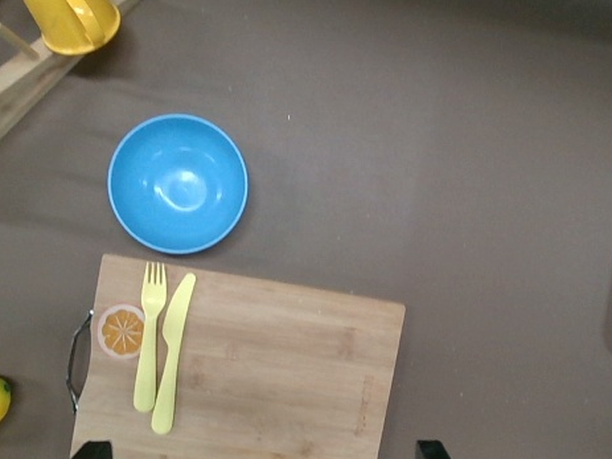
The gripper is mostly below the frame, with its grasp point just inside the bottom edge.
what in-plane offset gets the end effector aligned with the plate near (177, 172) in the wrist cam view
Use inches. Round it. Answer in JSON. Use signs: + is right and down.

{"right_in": -5, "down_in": -5}

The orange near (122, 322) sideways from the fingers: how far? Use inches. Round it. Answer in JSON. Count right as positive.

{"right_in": -7}

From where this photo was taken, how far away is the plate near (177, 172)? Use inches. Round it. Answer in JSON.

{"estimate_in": 21}

